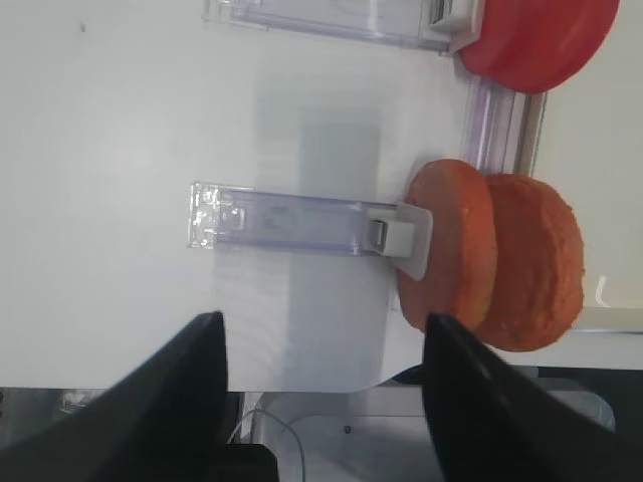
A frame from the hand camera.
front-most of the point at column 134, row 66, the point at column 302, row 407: The point at column 134, row 66.
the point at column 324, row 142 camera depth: 30.0 centimetres.
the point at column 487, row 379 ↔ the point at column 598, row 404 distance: 70.6 centimetres.
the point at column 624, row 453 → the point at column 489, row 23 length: 23.6 centimetres.
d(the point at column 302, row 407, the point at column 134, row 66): 43.1 centimetres.
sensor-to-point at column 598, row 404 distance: 66.4 centimetres.
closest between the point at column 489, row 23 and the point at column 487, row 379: The point at column 487, row 379.
